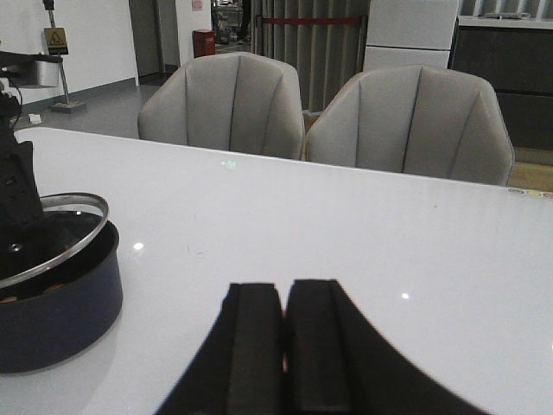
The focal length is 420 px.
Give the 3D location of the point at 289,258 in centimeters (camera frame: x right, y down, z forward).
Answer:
(2.0, 8.1, 56.9)

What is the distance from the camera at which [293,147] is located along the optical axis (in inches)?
42.95

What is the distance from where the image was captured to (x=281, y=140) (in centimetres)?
112.3

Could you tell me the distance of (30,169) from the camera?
1.271 feet

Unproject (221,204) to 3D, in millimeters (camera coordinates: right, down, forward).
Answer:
(-88, 12, 711)

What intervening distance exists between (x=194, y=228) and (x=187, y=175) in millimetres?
210

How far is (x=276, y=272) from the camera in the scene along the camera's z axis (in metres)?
0.54

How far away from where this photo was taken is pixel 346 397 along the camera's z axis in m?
0.08

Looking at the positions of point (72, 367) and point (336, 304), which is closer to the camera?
point (336, 304)

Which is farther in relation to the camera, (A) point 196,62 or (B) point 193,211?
(A) point 196,62

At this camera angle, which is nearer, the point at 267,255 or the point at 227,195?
the point at 267,255

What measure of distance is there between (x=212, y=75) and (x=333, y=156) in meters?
0.43

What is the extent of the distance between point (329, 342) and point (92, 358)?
387 millimetres

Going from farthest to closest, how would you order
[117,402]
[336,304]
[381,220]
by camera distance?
[381,220] > [117,402] > [336,304]

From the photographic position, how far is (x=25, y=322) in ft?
1.18

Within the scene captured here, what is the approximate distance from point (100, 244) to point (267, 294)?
42.9 centimetres

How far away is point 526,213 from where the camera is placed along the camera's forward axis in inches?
27.43

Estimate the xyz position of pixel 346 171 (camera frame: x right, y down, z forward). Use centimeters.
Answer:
(14.6, -5.2, 85.4)

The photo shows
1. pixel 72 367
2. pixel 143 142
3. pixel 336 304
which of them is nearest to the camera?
pixel 336 304

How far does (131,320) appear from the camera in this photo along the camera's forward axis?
456 mm

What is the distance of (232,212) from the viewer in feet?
2.26

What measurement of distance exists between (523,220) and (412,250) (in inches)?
8.68

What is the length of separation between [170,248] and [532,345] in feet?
1.44
